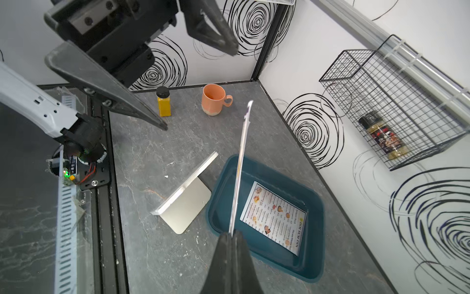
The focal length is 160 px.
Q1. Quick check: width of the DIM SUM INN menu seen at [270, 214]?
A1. It measures about 13.6 cm.

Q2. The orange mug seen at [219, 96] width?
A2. roughly 10.2 cm

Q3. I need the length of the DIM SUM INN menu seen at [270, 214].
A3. Estimated 20.6 cm.

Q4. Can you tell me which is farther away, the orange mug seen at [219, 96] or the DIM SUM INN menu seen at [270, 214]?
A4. The orange mug, by depth.

